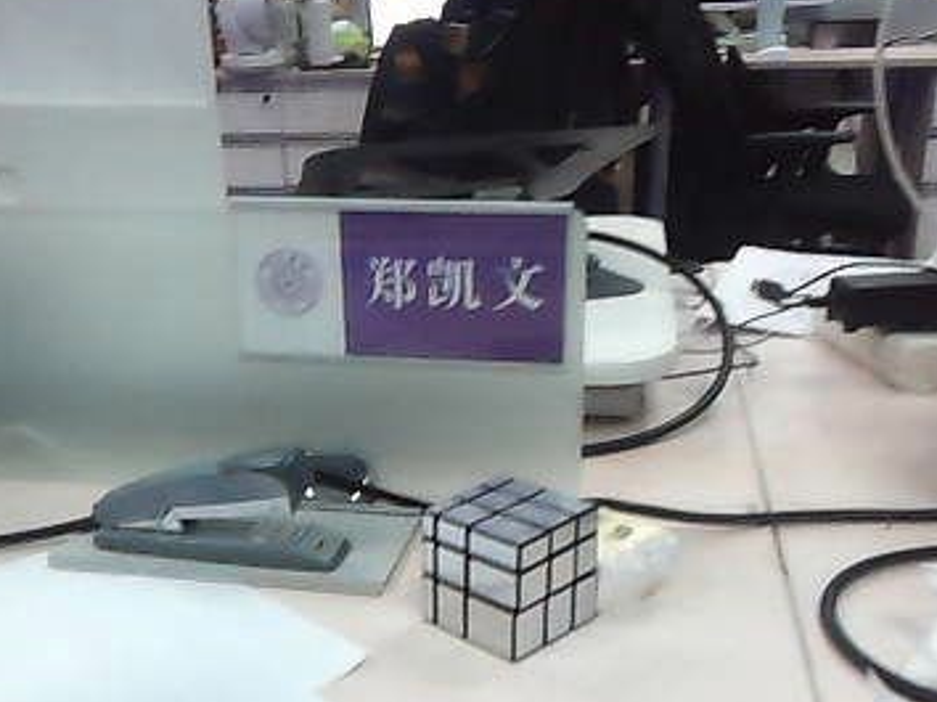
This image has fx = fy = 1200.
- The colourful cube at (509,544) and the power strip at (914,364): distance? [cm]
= 45.9
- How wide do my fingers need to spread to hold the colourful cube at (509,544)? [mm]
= 78
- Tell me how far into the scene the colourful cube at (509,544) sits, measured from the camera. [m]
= 0.507
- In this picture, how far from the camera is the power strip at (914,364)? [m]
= 0.826
